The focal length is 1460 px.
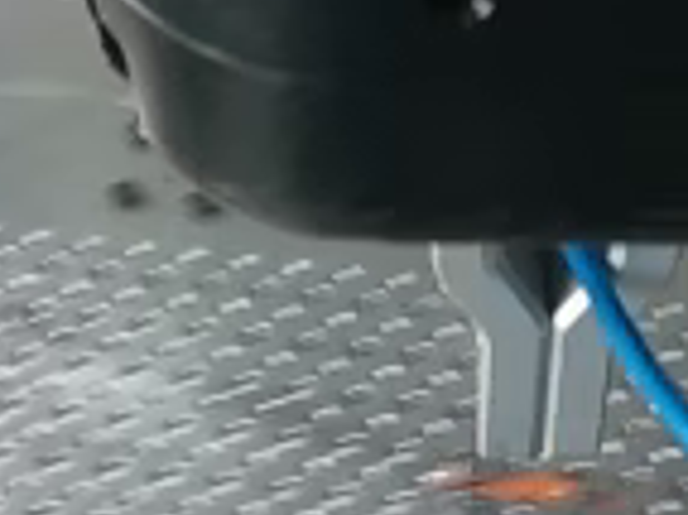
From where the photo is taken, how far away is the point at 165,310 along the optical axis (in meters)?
0.546

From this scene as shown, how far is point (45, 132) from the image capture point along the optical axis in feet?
1.949

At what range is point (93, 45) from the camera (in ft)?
2.026

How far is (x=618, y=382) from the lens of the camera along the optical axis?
1.717ft

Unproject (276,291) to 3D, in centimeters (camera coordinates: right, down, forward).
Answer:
(-2.5, 1.3, 54.8)

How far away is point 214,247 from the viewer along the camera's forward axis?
1.838 feet

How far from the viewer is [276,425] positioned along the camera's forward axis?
1.697 feet

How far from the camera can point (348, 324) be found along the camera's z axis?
0.539m

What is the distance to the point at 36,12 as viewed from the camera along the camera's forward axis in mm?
629

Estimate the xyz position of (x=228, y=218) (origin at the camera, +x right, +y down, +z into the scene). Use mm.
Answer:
(-44, -15, 568)

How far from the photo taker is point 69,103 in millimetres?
601

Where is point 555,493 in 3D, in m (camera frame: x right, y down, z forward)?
(0.071, 0.080, 0.488)
